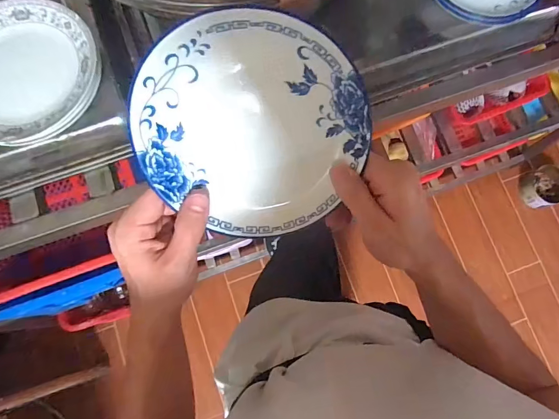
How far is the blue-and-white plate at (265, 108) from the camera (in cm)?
26.7
